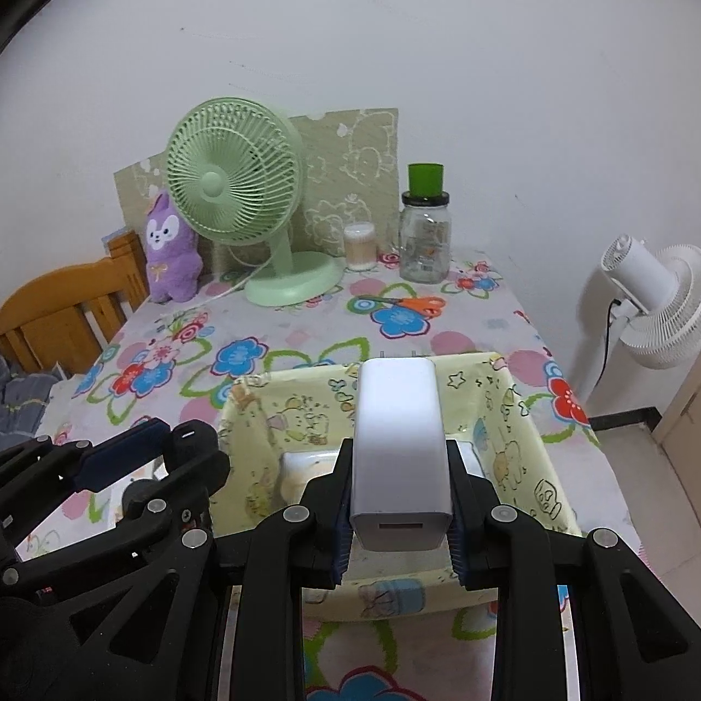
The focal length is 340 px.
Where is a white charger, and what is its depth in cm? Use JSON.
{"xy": [399, 497], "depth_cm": 8.3}
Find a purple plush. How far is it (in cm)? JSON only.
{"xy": [175, 265], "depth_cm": 49.2}
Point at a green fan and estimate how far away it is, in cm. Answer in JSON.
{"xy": [235, 156], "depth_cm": 30.5}
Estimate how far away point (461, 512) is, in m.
0.081
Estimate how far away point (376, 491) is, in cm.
8.5
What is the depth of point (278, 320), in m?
0.460
